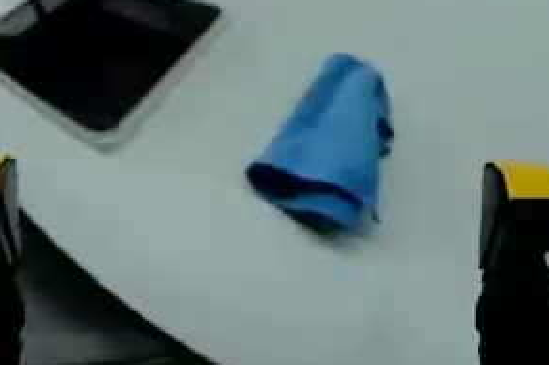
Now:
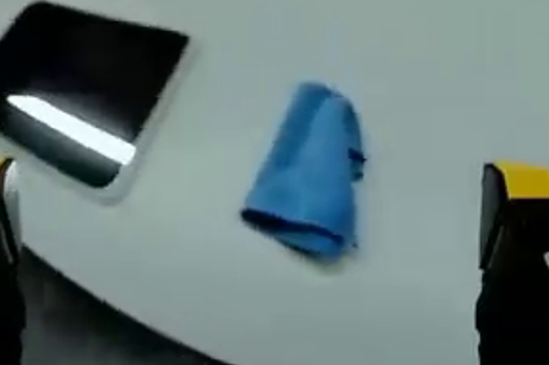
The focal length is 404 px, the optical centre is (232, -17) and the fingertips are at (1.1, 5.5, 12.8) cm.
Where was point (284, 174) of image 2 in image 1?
[305, 134]
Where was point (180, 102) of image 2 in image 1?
[202, 66]
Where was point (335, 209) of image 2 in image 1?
[359, 175]
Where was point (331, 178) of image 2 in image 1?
[357, 144]
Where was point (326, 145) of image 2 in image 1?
[354, 109]
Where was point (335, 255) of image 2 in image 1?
[351, 230]
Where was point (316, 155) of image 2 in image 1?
[342, 119]
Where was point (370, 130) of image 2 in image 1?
[398, 107]
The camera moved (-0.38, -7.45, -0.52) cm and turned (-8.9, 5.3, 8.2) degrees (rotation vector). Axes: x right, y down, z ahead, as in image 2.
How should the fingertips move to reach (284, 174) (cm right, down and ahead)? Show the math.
In image 1: (305, 134)
Lens distortion: too large to triangulate
Depth by eye ≈ 22.9 cm
Right of the camera ≈ 3.2 cm
Down from the camera ≈ 11.9 cm
From the fingertips = (right, down, depth) − fingertips = (3.2, 11.9, 22.9) − (1.1, 5.5, 12.8) = (2.1, 6.4, 10.1) cm
If I closed now, would that point be between the fingertips? no
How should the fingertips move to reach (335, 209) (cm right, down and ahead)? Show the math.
In image 1: (359, 175)
Lens distortion: too large to triangulate
Depth by eye ≈ 19.8 cm
Right of the camera ≈ 5.8 cm
Down from the camera ≈ 12.8 cm
From the fingertips = (right, down, depth) − fingertips = (5.8, 12.8, 19.8) − (1.1, 5.5, 12.8) = (4.7, 7.3, 7.0) cm
If I closed now, would that point be between the fingertips? no
